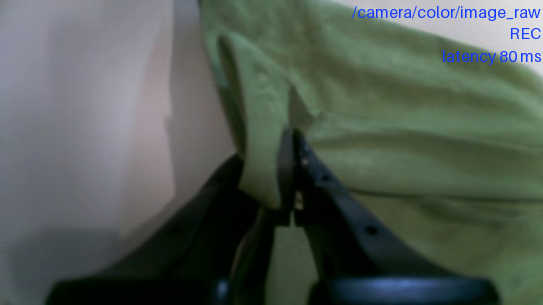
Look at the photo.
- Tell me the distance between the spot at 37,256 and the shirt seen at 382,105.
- 19.3 centimetres
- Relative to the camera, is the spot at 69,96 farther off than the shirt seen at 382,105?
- nope
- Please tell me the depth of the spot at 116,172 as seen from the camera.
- 10.5 centimetres
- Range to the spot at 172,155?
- 11.1 centimetres
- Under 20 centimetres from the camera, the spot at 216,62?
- yep
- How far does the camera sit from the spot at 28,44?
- 10.1 centimetres
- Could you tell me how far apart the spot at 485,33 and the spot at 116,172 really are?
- 27.4 centimetres
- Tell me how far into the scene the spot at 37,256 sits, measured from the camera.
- 9.6 centimetres
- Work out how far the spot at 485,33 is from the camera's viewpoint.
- 18.2 centimetres
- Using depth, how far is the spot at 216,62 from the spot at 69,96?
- 6.8 centimetres
